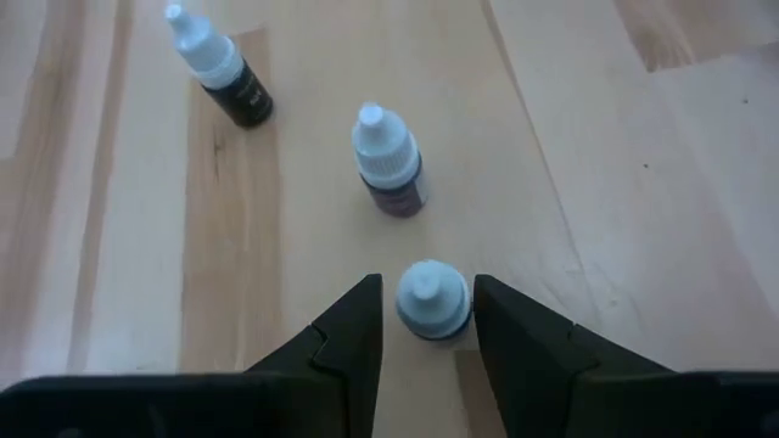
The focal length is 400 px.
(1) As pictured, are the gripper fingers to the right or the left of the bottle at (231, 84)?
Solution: Right.
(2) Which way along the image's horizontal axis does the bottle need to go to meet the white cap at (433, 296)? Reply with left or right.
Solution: Right.
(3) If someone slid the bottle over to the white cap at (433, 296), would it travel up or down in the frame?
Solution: Down.
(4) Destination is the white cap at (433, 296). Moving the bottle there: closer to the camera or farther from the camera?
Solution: Closer.
